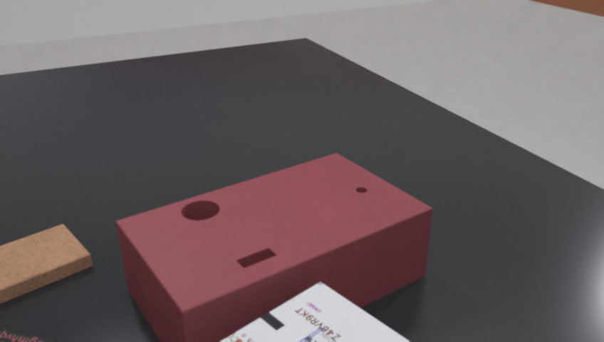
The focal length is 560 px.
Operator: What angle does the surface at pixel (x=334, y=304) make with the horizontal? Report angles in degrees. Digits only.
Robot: 0
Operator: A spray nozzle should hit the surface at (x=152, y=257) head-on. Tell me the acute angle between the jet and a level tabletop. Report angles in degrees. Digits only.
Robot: 90
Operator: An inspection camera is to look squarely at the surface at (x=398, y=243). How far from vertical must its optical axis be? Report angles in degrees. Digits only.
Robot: 90
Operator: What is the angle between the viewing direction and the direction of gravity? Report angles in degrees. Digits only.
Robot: 63
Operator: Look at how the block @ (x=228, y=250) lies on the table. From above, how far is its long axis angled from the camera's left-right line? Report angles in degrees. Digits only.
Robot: 34
